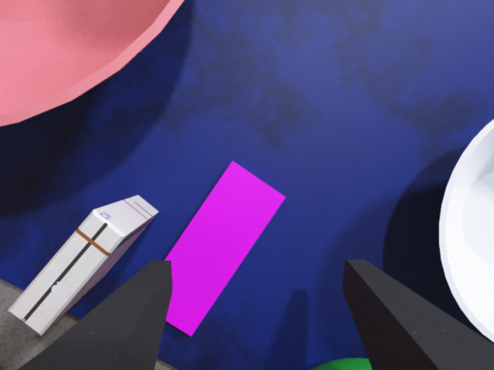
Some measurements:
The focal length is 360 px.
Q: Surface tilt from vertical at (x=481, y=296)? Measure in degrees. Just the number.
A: 42
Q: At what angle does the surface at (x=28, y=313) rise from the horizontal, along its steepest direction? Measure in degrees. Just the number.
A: 0
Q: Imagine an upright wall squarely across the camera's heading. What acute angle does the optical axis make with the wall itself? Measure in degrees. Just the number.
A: 5
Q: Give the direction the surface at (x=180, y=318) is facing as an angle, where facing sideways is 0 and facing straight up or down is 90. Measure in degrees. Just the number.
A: 90
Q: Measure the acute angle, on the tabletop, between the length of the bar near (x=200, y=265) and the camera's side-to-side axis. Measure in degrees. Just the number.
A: 56
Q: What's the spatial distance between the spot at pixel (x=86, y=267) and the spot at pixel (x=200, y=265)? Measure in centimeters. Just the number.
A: 6
